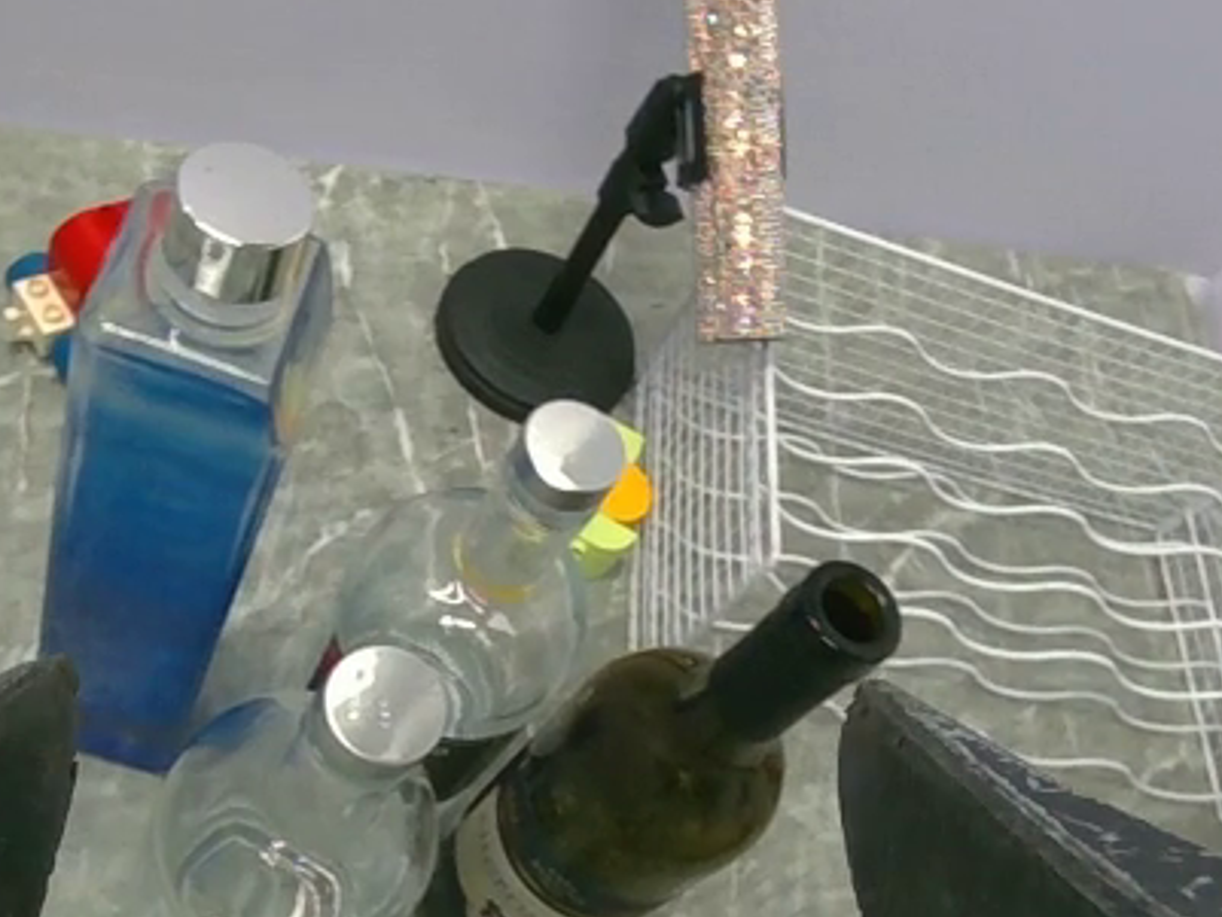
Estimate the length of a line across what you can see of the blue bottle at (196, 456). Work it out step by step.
Physical size ≈ 5.7 cm
Edges: (69, 420), (277, 480)
Size in pixels = √((277 − 69)² + (480 − 420)²) = 216 px
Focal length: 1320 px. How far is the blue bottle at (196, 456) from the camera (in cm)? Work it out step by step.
Distance = focal length × physical size ÷ size in pixels = 1320 × 5.7 ÷ 216 = 34.8 cm
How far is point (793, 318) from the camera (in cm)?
81.6
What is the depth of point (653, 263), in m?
0.80
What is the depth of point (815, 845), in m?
0.64
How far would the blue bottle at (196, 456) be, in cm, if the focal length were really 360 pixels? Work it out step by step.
Distance = focal length × physical size ÷ size in pixels = 360 × 5.7 ÷ 216 = 9.5 cm
